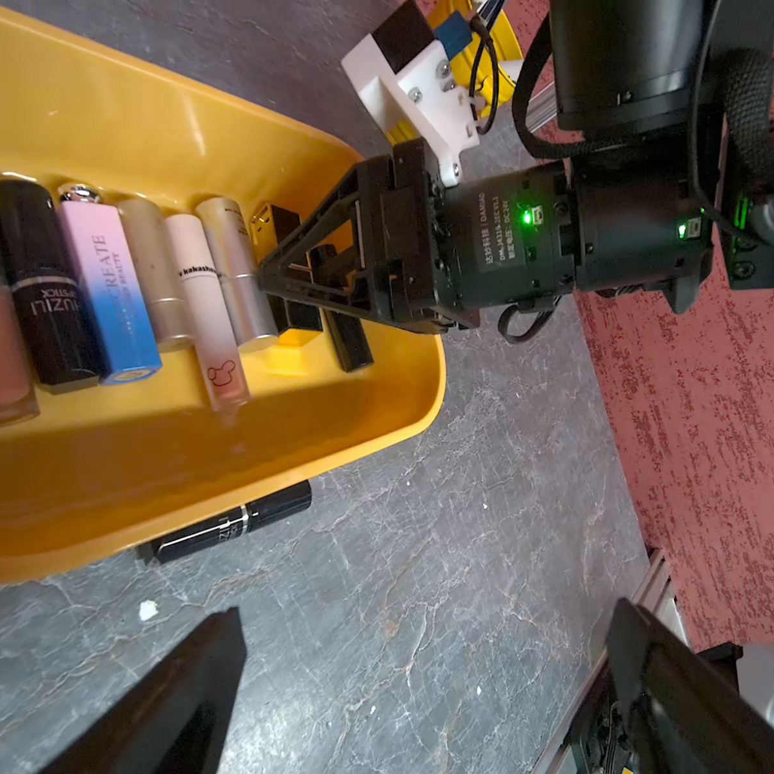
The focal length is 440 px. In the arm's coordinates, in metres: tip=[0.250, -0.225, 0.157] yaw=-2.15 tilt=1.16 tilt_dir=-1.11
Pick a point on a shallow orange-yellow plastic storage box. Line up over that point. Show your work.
Shallow orange-yellow plastic storage box: pixel (33, 498)
Going straight down, the gripper lands at: (164, 619)
Error right in the picture ≈ -0.055 m
Error up in the picture ≈ 0.039 m
Picture right, in the arm's axes = (cos(yaw), sin(yaw)) = (cos(-2.15), sin(-2.15)) = (-0.547, -0.837)
Picture up, in the arm's axes = (-sin(yaw), cos(yaw)) = (0.837, -0.547)
Move = error right * picture right + error up * picture up = -0.055 * (-0.547, -0.837) + 0.039 * (0.837, -0.547) = (0.063, 0.025) m
Goal = tip + move = (0.250, -0.225) + (0.063, 0.025) = (0.313, -0.200) m
Distance to move = sqrt(0.063^2 + 0.025^2) = 0.068 m
Lined up to begin with (within 0.02 m)? 0.068 >= 0.02, so no
